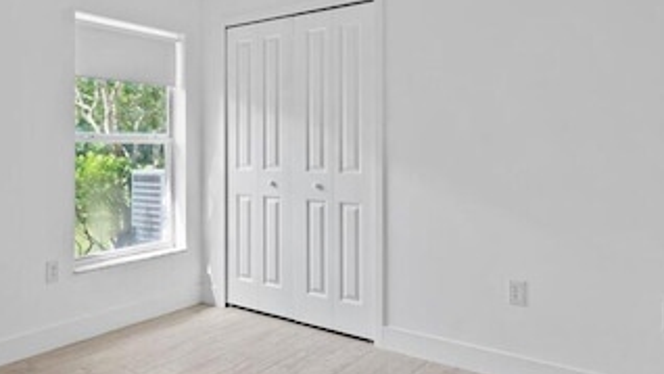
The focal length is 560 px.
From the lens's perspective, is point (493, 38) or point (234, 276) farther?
point (234, 276)

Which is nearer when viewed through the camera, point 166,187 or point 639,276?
point 639,276

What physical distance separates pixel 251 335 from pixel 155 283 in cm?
81

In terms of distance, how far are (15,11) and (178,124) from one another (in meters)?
1.41

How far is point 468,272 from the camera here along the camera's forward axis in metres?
3.15

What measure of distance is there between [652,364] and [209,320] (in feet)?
8.07

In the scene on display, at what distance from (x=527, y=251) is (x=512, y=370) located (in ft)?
2.00

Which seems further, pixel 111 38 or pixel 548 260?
pixel 111 38

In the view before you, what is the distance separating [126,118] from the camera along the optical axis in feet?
12.1

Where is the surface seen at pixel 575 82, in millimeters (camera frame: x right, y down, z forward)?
(1133, -508, 2823)

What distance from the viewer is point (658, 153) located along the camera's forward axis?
8.76 ft

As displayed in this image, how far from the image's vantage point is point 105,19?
3347 millimetres

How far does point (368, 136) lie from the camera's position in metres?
3.41

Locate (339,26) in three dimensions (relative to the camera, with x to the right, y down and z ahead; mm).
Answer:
(26, -1011, 3475)

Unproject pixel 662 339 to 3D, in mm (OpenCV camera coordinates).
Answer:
(1408, 650, 2710)

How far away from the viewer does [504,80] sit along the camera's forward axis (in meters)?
3.00

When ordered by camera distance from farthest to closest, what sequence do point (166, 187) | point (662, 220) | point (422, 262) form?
point (166, 187) → point (422, 262) → point (662, 220)

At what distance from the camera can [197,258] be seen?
4.16 m

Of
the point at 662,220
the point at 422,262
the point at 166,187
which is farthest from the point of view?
the point at 166,187

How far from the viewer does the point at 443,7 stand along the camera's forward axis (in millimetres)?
3133

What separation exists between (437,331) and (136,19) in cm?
268

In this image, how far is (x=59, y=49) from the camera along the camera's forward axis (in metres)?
3.08

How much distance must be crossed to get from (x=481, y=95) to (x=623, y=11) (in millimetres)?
720
